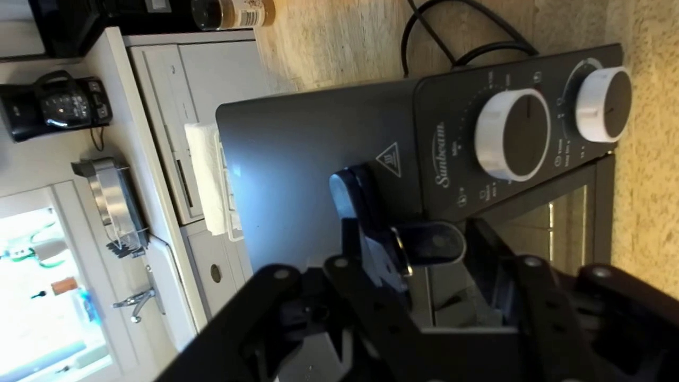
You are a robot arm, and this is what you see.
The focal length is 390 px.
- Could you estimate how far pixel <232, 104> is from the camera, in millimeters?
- about 286 millimeters
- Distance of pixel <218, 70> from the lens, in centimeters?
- about 133.3 centimeters
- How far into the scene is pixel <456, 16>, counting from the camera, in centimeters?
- about 33.7 centimeters
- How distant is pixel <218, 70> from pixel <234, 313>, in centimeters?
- about 137.3 centimeters
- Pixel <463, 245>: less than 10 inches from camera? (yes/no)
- yes
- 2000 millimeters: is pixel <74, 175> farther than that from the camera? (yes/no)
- no
